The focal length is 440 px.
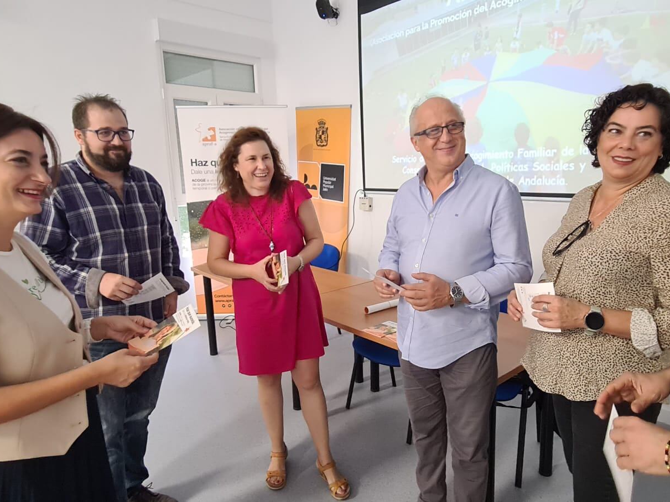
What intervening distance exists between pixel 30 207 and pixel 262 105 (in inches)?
156

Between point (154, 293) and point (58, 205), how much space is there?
0.47 meters

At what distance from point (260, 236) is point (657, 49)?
2.53 metres

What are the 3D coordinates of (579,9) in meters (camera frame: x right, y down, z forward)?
(1.61, -1.58, 2.77)

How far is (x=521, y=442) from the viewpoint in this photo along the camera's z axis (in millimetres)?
2045

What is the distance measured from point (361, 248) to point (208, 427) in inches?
102

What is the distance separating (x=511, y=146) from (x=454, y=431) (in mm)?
2450

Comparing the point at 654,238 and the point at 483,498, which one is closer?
the point at 654,238

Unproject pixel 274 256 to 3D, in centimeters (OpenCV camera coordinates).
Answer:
(-25, 2, 191)

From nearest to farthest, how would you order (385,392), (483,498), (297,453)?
1. (483,498)
2. (297,453)
3. (385,392)

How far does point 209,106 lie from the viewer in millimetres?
4522

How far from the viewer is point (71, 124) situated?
4.31 metres

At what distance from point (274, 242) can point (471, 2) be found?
274 cm

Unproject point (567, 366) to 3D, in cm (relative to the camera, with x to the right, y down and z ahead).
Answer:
(68, 34, 123)

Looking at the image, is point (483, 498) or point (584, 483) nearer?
point (584, 483)

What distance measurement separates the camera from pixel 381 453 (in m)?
2.47

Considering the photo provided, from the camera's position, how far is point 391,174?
4386mm

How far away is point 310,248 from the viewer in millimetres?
2096

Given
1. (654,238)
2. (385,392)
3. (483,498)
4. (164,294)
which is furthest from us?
(385,392)

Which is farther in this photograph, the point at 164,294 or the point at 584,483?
the point at 164,294

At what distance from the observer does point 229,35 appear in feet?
16.7

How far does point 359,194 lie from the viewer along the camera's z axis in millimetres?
4815

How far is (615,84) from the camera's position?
266 cm
